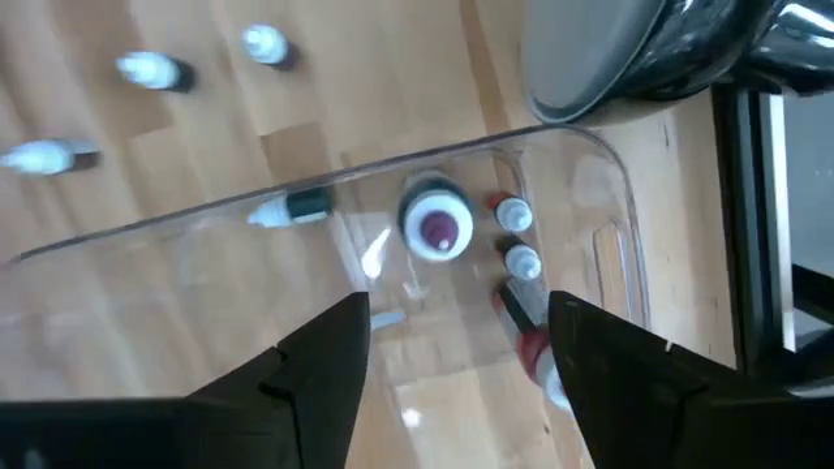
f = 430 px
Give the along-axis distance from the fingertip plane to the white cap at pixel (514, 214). Approx. 4.9 inches.
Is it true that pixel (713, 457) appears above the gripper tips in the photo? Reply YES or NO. NO.
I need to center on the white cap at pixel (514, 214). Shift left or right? Right, no doubt.
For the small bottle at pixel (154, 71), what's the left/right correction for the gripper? I'd say 5.8 inches to the left.
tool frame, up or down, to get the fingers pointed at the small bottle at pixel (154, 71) Go up.
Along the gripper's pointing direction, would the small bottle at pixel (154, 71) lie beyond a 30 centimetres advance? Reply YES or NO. NO
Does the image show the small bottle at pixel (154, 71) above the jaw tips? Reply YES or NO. YES.
